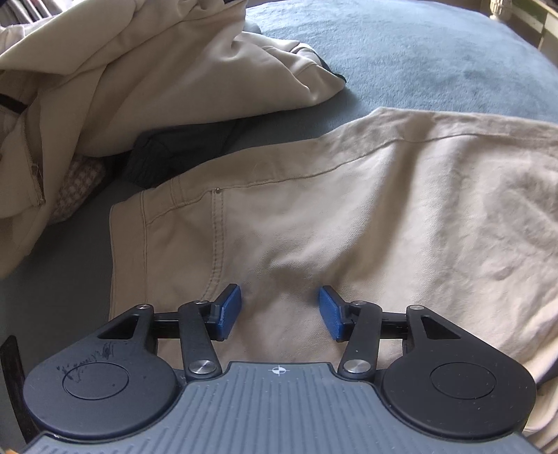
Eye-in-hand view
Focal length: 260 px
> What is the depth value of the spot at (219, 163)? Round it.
21cm
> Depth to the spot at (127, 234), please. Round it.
21cm
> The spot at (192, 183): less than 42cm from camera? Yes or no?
Yes
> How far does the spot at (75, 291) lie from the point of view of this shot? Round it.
22cm
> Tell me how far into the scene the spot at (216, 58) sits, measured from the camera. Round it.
20cm
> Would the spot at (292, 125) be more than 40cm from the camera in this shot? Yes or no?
No
